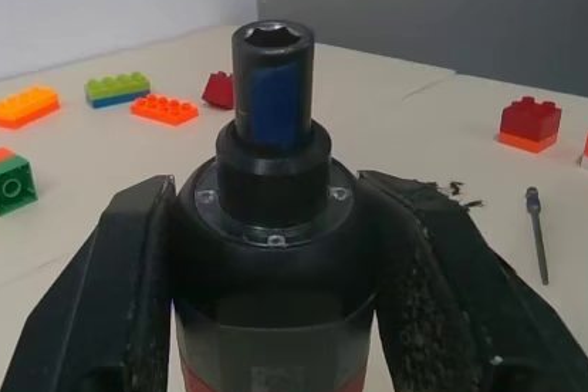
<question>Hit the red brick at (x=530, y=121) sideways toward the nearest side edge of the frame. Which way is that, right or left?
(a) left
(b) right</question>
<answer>b</answer>
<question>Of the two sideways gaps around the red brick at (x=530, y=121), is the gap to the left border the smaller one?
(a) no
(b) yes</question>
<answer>a</answer>
